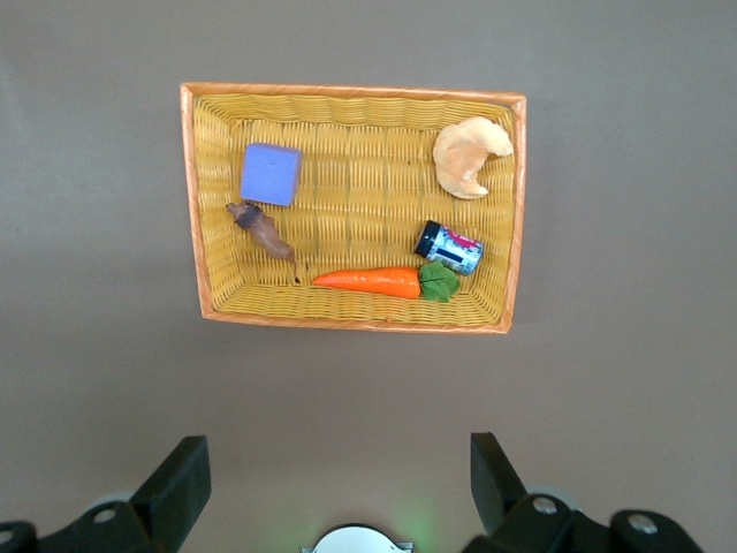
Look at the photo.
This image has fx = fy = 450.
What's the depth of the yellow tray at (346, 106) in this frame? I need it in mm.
520mm
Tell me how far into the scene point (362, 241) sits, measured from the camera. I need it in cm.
59.7cm
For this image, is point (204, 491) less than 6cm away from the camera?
no
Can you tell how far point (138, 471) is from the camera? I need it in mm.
689mm
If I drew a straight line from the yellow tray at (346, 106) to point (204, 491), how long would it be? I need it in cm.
46.3cm
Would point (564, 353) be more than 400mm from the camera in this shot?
yes
